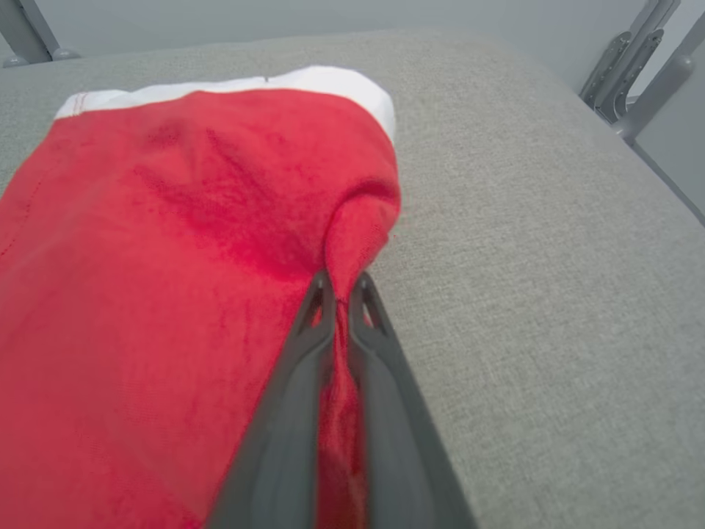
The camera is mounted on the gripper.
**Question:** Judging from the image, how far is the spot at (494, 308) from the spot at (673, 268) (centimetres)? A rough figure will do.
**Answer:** Estimated: 12 cm.

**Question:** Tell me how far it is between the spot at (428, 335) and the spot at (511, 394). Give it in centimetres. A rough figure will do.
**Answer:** I'd say 4 cm.

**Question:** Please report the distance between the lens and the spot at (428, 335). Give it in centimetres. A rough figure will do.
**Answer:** About 16 cm.

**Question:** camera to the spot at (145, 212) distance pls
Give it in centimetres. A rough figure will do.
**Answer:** It's roughly 12 cm from the lens.

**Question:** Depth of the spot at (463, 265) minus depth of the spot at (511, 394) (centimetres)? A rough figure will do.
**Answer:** I'd say 3 cm.

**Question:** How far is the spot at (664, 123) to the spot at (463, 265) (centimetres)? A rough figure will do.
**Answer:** 75 cm or so.

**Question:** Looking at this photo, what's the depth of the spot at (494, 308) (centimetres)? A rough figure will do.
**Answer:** Its depth is about 17 cm.

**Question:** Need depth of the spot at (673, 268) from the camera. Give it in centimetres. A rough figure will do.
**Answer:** Somewhere near 21 cm.

